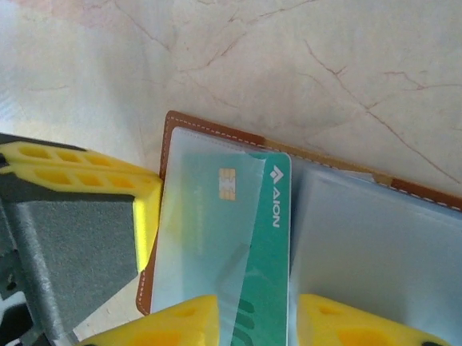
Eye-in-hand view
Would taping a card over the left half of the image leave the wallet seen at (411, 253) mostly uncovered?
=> Yes
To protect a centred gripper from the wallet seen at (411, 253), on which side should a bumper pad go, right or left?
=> Right
